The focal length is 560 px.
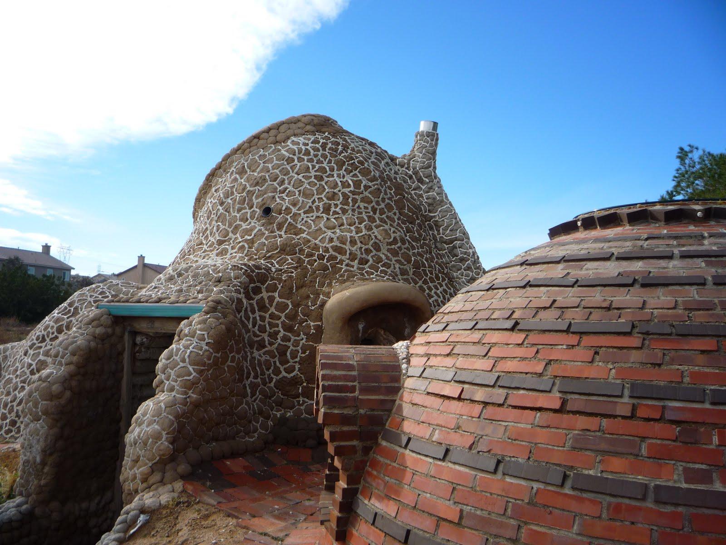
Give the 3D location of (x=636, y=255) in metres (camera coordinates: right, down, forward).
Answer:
(1.10, -0.07, 2.23)

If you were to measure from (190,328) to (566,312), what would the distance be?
451 cm

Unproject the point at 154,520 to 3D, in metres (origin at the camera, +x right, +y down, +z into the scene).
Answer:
(-1.65, 1.96, 4.40)

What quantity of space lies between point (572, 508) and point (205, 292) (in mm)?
5202

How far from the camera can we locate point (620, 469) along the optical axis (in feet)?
5.50

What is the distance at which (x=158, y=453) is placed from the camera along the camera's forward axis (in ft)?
16.3

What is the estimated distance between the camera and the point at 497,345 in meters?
2.19

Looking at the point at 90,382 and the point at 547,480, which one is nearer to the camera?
the point at 547,480

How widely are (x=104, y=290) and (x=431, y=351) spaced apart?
651 centimetres

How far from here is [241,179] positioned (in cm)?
786

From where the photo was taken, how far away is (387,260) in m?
7.31

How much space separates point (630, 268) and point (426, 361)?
0.93 m

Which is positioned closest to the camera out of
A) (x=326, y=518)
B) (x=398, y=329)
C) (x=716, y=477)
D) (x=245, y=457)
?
(x=716, y=477)

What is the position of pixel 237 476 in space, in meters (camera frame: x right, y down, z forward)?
(-1.21, 1.97, 5.38)

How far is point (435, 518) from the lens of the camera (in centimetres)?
193

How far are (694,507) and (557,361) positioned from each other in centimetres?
59

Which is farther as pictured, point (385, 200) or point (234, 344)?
point (385, 200)

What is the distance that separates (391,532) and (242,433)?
4.29m

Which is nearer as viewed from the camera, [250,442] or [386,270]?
[250,442]

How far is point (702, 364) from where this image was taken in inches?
69.3

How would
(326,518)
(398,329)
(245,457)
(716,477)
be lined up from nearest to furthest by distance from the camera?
(716,477)
(326,518)
(245,457)
(398,329)

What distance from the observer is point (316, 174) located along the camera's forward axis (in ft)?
24.8

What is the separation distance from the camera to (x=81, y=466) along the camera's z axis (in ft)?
20.6
